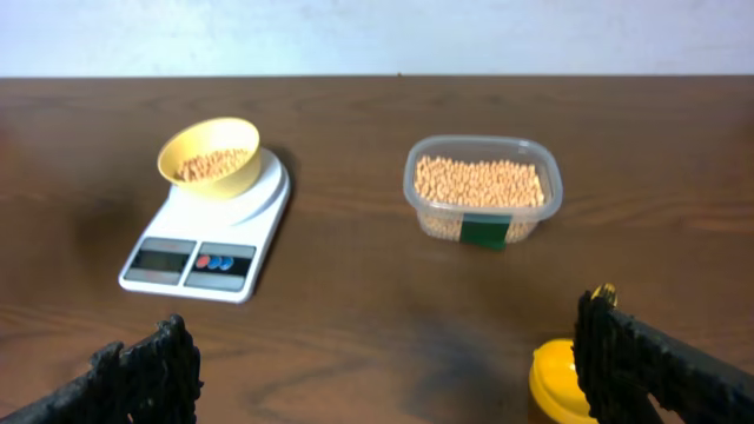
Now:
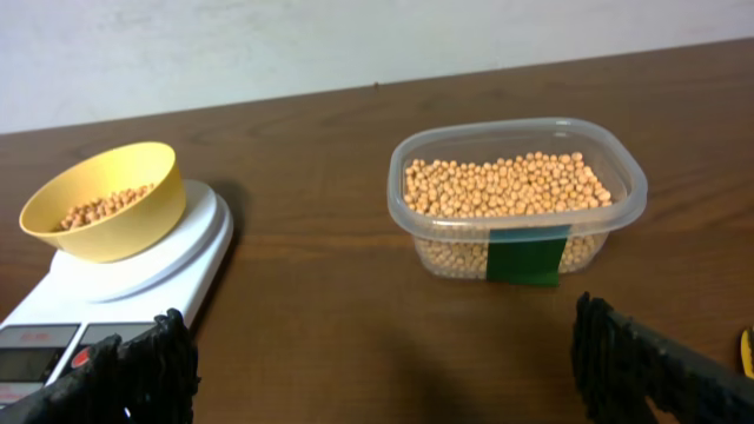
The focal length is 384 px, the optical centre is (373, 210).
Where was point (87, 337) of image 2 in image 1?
[204, 250]
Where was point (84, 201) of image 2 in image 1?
[188, 157]
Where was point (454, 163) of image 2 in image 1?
[450, 161]
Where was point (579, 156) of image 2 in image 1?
[533, 167]
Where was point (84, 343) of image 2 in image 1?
[202, 253]
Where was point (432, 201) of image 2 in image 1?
[432, 188]
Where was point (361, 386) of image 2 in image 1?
[375, 295]
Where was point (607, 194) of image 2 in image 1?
[542, 197]
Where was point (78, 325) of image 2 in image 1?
[195, 242]
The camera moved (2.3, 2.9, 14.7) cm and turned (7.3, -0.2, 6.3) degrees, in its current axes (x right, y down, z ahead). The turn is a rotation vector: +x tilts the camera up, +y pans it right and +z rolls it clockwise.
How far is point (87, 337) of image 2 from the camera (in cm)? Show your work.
Same point in image 1: (204, 250)
Lens distortion: small
Without the rotation = (204, 250) rotated by (-7.3, 0.2, -6.3) degrees = (210, 319)
Shift in x = 210 − 87 = 123 px
Pixels from centre = 210 − 373 = -163 px
Depth = (focal length × move right − pixels from centre × move ahead) ÷ shift = (384 × 2.3 − (-163) × 14.7) ÷ 123 = (883.2 − (-2396.1)) ÷ 123 = 3279.3 ÷ 123 = 26.7 cm
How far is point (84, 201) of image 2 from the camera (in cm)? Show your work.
Same point in image 1: (188, 157)
Lens distortion: small
Without the rotation = (188, 157) rotated by (-7.3, 0.2, -6.3) degrees = (189, 227)
Shift in x = 189 − 84 = 105 px
Pixels from centre = 189 − 373 = -184 px
Depth = (focal length × move right − pixels from centre × move ahead) ÷ shift = (384 × 2.3 − (-184) × 14.7) ÷ 105 = (883.2 − (-2704.8)) ÷ 105 = 3588 ÷ 105 = 34.2 cm
